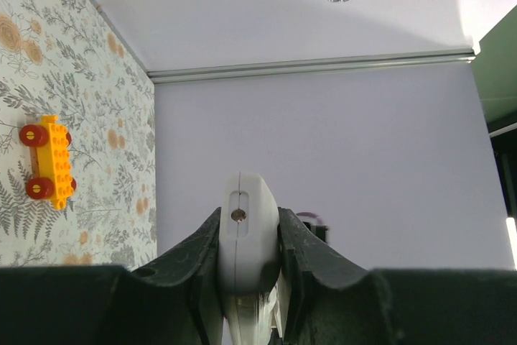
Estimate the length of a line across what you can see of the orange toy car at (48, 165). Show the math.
Real size ≈ 11.5 cm
Opposite edges: (42, 116), (54, 207)
Size in the image = √((54 - 42)² + (207 - 116)²) = 92 px
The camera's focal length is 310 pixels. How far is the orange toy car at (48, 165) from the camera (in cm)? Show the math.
Depth = focal length · real size / size in the image = 310 · 11.5 / 92 = 38.8 cm
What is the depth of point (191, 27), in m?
0.714
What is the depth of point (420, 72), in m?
0.898
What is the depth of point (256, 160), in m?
0.873
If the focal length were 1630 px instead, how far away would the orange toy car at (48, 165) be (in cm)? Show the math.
Depth = focal length · real size / size in the image = 1630 · 11.5 / 92 = 203.8 cm
